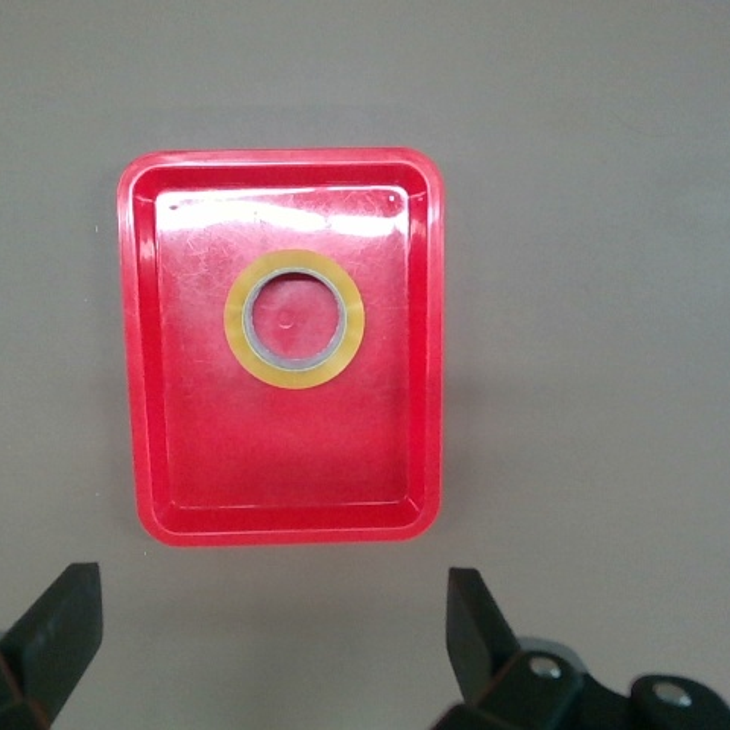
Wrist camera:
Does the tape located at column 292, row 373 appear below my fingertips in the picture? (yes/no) No
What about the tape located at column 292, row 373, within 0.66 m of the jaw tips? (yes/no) Yes
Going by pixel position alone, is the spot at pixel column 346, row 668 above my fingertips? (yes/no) No
